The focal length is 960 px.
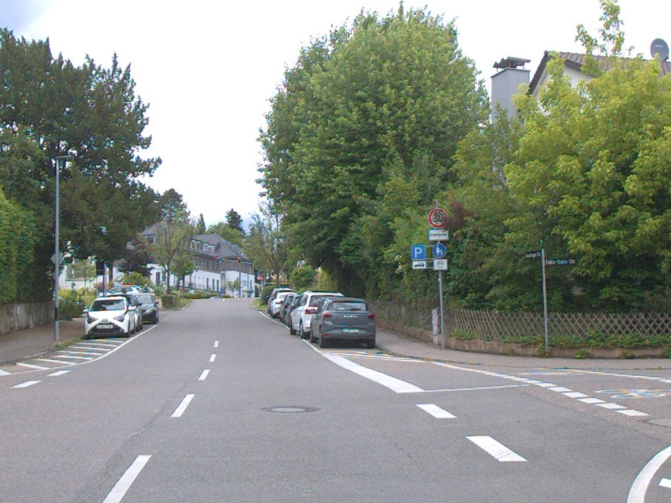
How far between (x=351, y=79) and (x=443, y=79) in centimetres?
440

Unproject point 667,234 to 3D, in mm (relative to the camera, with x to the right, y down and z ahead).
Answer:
(8075, -379, 23644)

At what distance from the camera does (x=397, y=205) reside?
36884mm

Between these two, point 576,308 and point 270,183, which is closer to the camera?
point 576,308

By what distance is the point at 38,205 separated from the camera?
39.4 metres

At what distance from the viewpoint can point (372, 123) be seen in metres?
45.0

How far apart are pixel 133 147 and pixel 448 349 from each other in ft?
75.1

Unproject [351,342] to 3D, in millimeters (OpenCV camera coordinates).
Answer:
(537, 2942, 32438)

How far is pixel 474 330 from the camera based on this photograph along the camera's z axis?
2751 centimetres

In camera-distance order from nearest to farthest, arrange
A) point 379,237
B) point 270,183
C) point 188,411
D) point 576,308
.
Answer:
point 188,411 < point 576,308 < point 379,237 < point 270,183

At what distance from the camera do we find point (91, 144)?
42.9 m

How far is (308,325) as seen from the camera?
34.3 metres

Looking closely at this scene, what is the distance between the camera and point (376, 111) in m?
45.5

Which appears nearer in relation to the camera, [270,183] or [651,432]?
[651,432]

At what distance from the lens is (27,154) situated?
38818mm

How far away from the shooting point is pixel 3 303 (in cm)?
3357

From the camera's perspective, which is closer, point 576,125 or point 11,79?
point 576,125

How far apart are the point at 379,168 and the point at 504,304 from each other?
64.2 feet

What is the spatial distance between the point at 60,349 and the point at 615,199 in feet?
56.7

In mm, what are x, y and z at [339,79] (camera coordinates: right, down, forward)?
(196, -7614, 45144)

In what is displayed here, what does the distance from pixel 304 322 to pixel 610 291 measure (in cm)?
1274

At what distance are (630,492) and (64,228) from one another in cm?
3370

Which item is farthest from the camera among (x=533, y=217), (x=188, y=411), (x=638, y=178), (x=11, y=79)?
(x=11, y=79)
